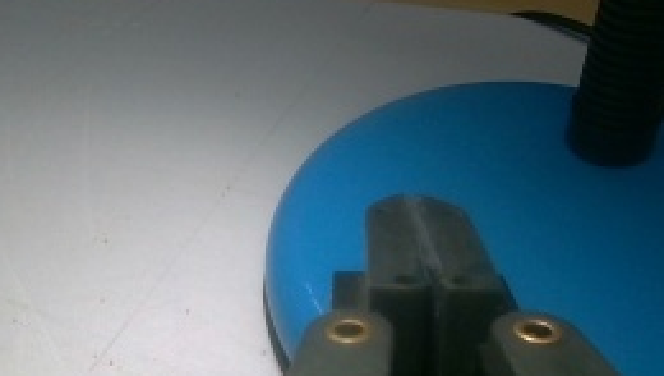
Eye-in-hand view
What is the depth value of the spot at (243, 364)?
14.6 cm

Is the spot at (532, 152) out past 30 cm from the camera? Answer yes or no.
no

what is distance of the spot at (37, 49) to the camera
29.2 cm

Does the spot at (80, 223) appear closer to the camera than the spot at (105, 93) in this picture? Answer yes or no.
yes

